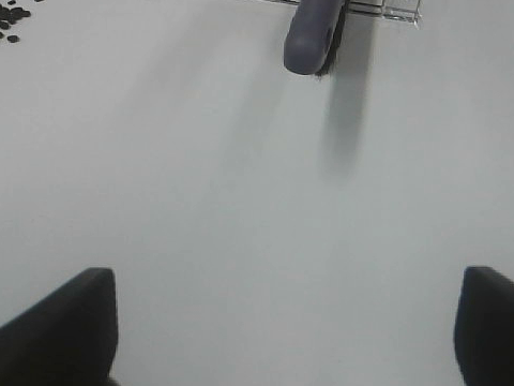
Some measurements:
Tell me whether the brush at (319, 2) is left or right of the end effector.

right

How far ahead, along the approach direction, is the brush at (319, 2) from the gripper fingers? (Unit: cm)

27.7

